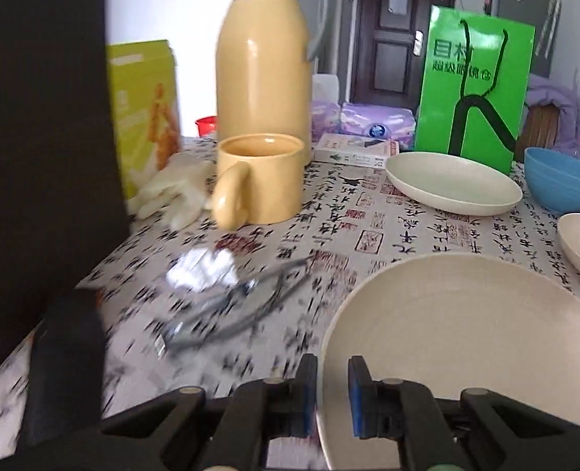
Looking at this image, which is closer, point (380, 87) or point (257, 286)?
point (257, 286)

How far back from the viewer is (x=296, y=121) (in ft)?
1.692

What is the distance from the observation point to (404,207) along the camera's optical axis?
1.493 ft

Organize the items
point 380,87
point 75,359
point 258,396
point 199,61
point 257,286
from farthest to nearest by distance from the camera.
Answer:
point 380,87
point 199,61
point 257,286
point 75,359
point 258,396

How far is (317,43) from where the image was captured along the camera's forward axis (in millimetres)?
454

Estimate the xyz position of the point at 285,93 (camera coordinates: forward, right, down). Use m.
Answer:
(0.488, -0.010, -0.188)

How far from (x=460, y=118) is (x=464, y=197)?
159 mm

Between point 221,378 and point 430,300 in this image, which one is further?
point 221,378

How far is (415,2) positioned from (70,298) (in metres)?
4.963

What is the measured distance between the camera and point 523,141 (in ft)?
3.493

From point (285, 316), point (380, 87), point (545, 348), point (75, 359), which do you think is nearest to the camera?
point (545, 348)

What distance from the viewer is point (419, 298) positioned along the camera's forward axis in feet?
0.674

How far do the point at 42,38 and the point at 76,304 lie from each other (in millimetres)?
208

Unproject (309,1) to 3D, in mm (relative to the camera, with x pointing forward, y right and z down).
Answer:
(2798, 109, -1958)

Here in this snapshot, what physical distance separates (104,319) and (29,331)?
72 millimetres

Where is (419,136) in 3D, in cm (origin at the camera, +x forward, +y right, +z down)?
(60.5, 21.2, -16.9)

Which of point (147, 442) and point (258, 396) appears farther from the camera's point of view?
point (258, 396)

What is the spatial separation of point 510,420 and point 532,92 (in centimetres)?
130.8

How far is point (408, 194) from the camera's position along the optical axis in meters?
0.454

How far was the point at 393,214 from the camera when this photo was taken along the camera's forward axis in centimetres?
43.6

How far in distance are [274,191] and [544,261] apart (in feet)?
0.992

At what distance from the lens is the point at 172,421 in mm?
75

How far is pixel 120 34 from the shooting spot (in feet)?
9.453
